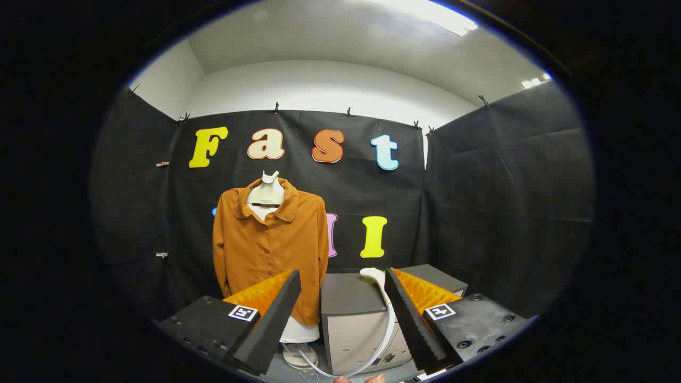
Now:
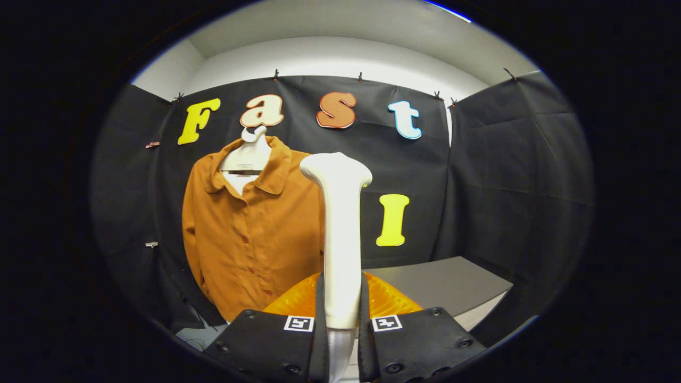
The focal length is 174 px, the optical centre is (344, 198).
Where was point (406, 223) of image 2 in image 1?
[384, 239]
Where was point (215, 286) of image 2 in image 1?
[237, 287]
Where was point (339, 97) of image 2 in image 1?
[330, 134]
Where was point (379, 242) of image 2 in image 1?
[362, 255]
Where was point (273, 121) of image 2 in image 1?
[275, 155]
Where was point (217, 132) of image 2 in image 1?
[226, 160]
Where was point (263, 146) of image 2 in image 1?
[278, 186]
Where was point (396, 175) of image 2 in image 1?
[377, 200]
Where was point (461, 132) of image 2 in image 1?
[434, 159]
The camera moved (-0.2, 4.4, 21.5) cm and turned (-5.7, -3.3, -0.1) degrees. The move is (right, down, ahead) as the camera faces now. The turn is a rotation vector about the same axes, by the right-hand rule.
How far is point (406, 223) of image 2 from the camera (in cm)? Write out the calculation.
In image 1: (384, 239)
Lens distortion: too large to triangulate
Estimated depth ≈ 89.6 cm
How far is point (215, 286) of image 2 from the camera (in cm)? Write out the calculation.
In image 1: (237, 287)
Lens distortion: too large to triangulate
Estimated depth ≈ 33.6 cm
